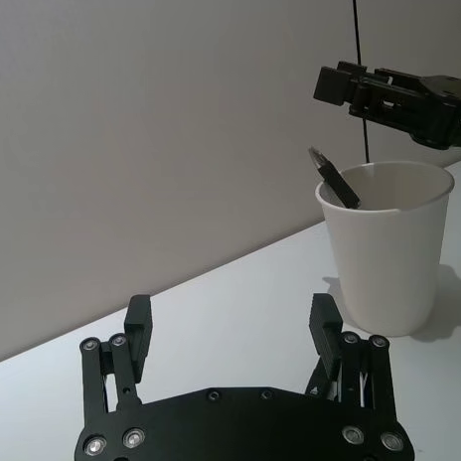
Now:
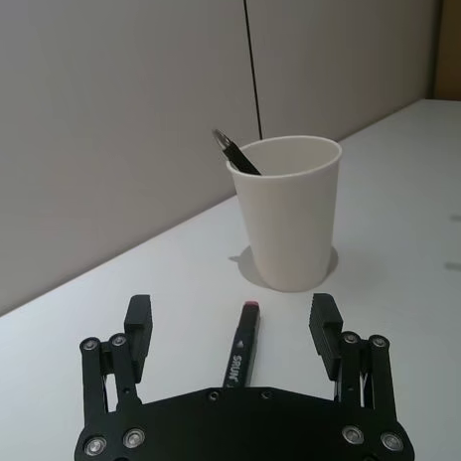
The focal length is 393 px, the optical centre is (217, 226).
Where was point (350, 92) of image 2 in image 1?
out of view
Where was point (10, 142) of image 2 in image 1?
[115, 161]
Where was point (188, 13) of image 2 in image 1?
[293, 29]
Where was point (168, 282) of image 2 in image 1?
[252, 306]
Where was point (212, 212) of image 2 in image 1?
[308, 233]
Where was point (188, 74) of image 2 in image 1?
[290, 91]
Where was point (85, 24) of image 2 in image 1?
[189, 48]
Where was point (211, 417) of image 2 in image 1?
on the gripper
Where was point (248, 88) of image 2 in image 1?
hidden
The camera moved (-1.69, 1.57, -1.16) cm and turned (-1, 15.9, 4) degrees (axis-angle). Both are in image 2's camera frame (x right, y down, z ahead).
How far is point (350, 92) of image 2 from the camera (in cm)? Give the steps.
Same point in image 1: out of view, so can't triangulate
Estimated depth ≈ 63.0 cm
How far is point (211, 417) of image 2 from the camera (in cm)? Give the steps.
Same point in image 1: it moves with the camera, so can't triangulate
Estimated depth ≈ 10.9 cm
